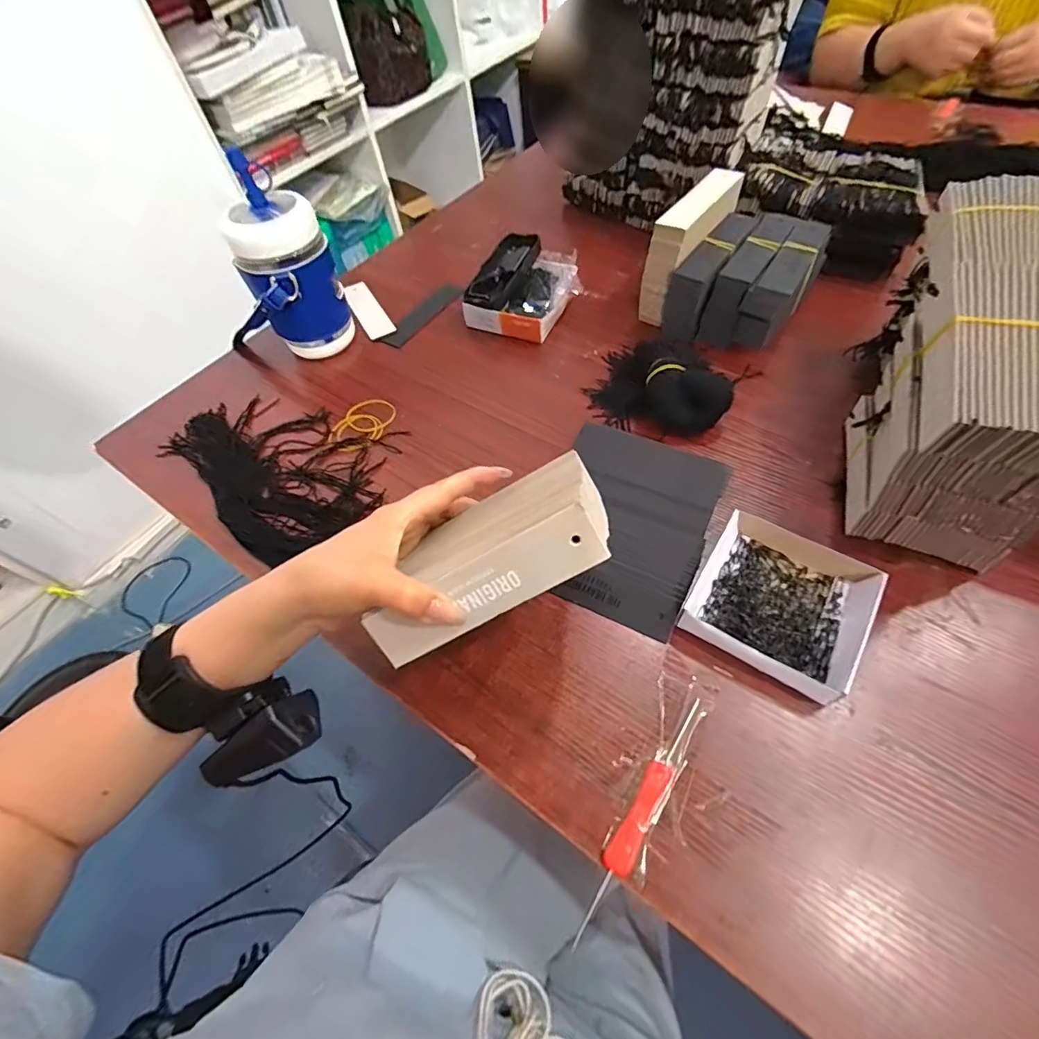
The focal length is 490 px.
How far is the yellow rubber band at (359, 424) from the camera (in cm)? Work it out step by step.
Edge pixels: (333, 424), (393, 424)
Real size: about 6.0 cm
Size in the image = 393 - 333 = 60 px
Depth = focal length * real size / size in the image = 490 * 6.0 / 60 = 49.0 cm
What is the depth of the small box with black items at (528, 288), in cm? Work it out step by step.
Edge pixels: (538, 235), (475, 330)
Real size: about 12.9 cm
Size in the image = sqrt((538 - 475)^2 + (330 - 235)^2) = 114 px
Depth = focal length * real size / size in the image = 490 * 12.9 / 114 = 55.4 cm
